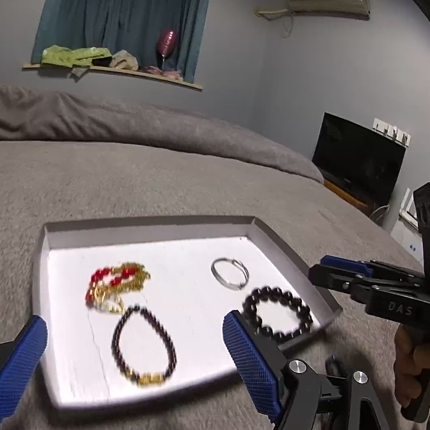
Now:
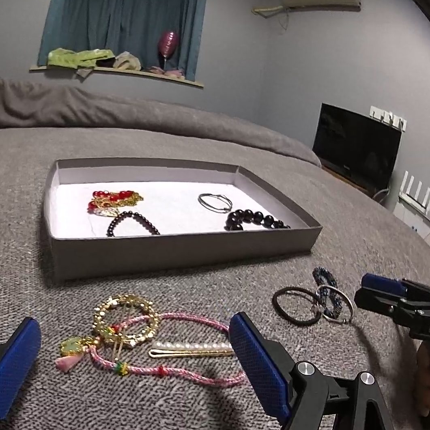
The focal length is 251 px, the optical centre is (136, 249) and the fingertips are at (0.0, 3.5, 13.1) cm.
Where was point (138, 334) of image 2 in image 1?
out of view
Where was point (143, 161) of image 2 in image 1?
[147, 220]
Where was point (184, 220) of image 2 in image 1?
[197, 310]
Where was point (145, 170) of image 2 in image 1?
[150, 230]
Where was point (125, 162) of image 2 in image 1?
[126, 222]
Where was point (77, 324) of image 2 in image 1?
out of view
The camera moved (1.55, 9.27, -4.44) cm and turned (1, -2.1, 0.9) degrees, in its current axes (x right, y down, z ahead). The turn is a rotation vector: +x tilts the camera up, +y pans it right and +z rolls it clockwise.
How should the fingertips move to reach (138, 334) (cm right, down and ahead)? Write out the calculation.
Same point in image 1: out of view, so can't triangulate
Estimated depth: about 13.9 cm
Right of the camera: about 0.2 cm
Down from the camera: about 4.9 cm
From the fingertips = (right, down, depth) - fingertips = (0.2, 4.9, 13.9) - (0.0, 3.5, 13.1) = (0.2, 1.4, 0.8) cm
Between the fingers? maybe
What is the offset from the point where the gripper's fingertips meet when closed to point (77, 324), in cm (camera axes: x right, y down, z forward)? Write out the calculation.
Same point in image 1: out of view, so can't triangulate
Estimated depth: about 14.2 cm
Right of the camera: about -3.5 cm
Down from the camera: about 4.5 cm
From the fingertips = (right, down, depth) - fingertips = (-3.5, 4.5, 14.2) - (0.0, 3.5, 13.1) = (-3.5, 1.0, 1.1) cm
Between the fingers? maybe
